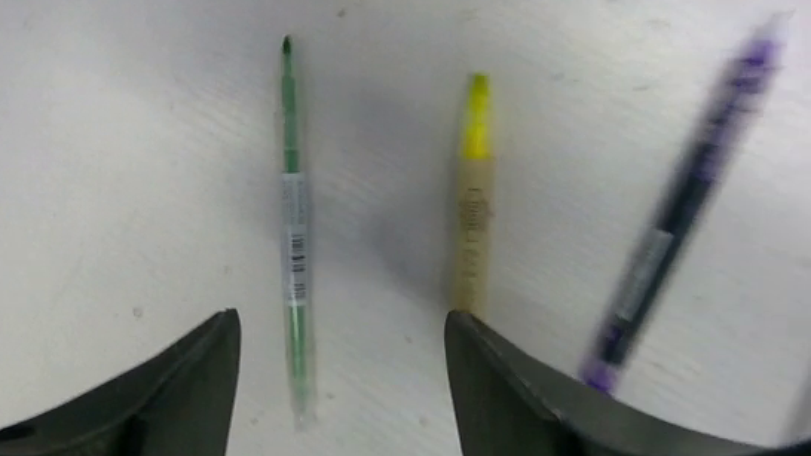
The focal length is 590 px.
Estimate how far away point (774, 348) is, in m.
0.178
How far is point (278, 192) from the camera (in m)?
0.210
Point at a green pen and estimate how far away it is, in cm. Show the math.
Location: (300, 355)
Edge pixels: (287, 36), (303, 426)
Size in pixels = √((303 − 287)² + (426 − 36)²) = 390 px
True size ≈ 14.7 cm
Distance from the camera = focal length × true size / size in pixels = 590 × 14.7 / 390 = 22.2 cm
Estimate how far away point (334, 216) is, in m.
0.206
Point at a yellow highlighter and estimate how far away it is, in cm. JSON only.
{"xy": [476, 162], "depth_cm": 18.3}
